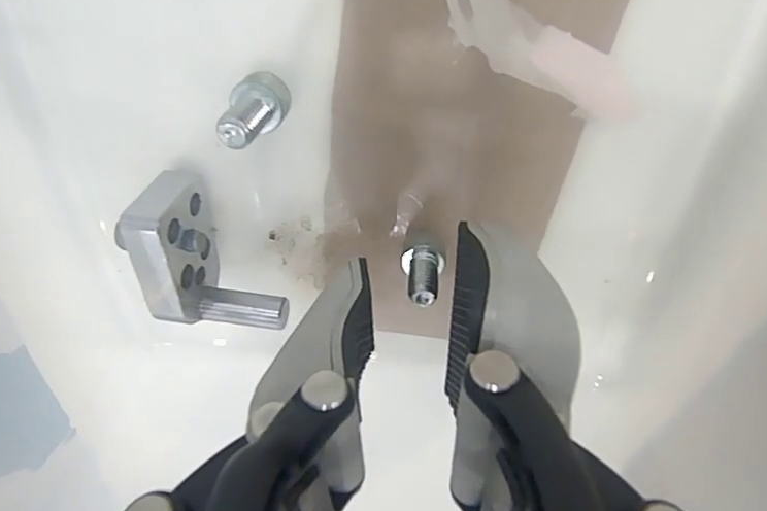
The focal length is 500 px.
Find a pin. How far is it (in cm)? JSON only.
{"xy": [243, 308], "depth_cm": 14.3}
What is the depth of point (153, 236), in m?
0.113
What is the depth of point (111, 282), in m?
0.157
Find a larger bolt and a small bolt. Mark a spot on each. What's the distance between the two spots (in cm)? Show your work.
Larger bolt: pixel (252, 114), depth ≈ 10.7 cm
Small bolt: pixel (425, 278), depth ≈ 13.5 cm
Offset in the image plane ≈ 5.4 cm
Depth offset = 13.5 - 10.7 = 2.8 cm
Straight-line distance = √(offset in the image plane² + depth offset²) = √(5.4² + 2.8²) = 6.1 cm
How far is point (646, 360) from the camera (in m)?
0.167
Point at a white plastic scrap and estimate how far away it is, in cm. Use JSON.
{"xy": [535, 48], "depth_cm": 10.7}
